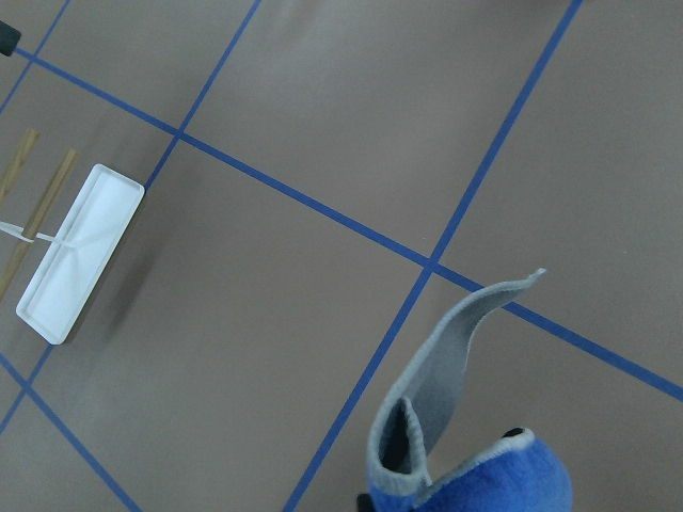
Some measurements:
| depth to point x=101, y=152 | 73.2 cm |
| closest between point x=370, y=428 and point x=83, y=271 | point x=370, y=428 |
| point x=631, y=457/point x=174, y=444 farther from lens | point x=174, y=444 |
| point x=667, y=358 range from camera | 40.2 cm |
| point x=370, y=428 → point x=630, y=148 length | 35.8 cm |
